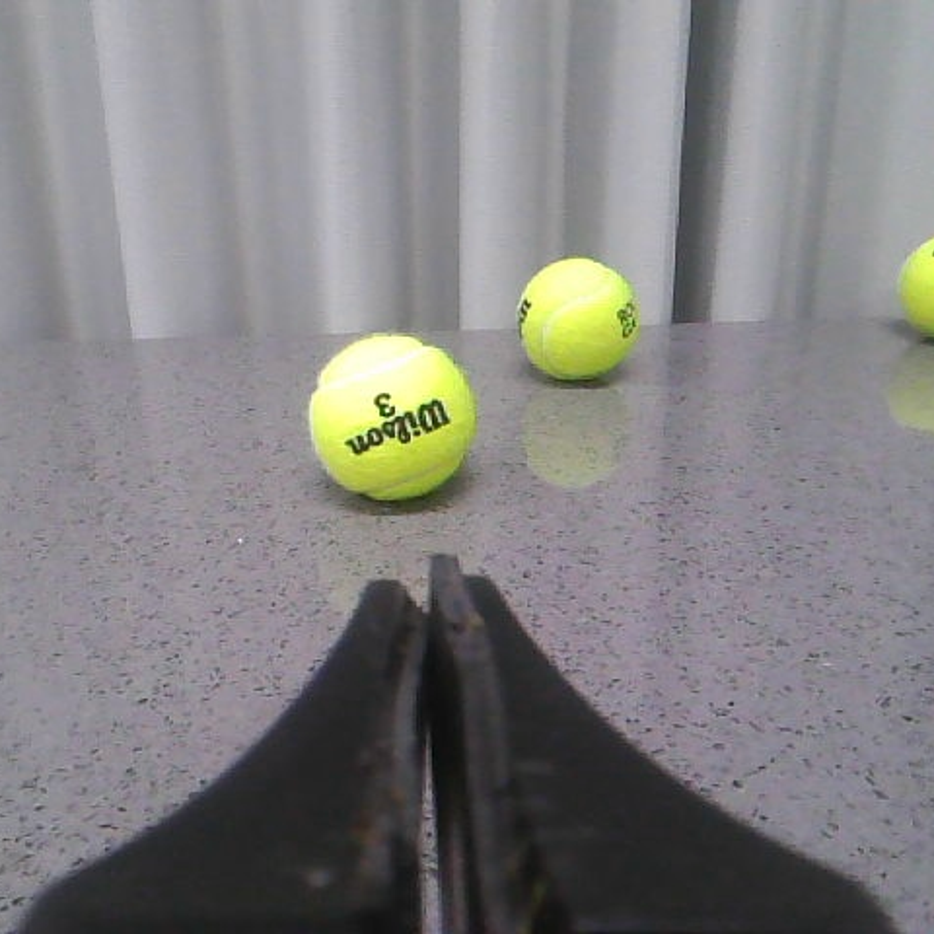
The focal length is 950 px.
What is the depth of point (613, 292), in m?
0.52
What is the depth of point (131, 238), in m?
0.64
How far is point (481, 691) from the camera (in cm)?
8.9
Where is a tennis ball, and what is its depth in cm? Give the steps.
Position in the image: (394, 417)
Edges: (310, 417), (475, 417)
Size in pixels = 475 − 310 = 165 px
Physical size ≈ 6.7 cm
Depth = focal length × physical size ÷ size in pixels = 950 × 6.7 ÷ 165 = 38.6 cm
